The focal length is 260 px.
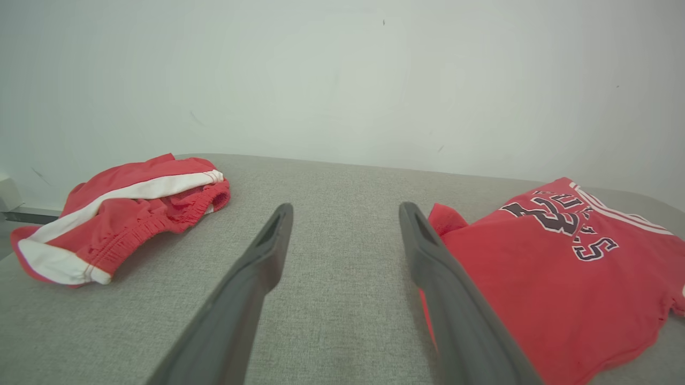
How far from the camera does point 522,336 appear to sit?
0.18m

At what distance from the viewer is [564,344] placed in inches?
7.38

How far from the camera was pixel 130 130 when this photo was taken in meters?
0.59

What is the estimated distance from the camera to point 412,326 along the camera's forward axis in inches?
7.90

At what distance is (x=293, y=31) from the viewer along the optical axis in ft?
1.68

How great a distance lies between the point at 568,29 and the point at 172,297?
2.702 feet

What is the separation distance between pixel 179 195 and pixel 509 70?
2.224 feet

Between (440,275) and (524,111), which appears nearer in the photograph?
(440,275)

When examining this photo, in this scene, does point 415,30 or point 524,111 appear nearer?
point 415,30

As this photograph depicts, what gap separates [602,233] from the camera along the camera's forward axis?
12.24 inches

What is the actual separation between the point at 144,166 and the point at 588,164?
98.6 cm

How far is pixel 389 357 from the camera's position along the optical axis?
18.2 centimetres

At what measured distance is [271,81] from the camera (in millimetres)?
555

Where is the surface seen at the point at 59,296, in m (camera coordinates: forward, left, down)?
(0.198, 0.235, 0.076)

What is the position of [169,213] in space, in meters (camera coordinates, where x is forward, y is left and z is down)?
(0.276, 0.189, 0.010)

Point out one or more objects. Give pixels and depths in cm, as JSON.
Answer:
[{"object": "jersey", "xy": [556, 277], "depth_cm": 23.2}, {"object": "shorts", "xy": [128, 213], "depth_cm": 22.7}]

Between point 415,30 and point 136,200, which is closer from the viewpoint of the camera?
point 136,200

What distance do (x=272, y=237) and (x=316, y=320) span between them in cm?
13.7
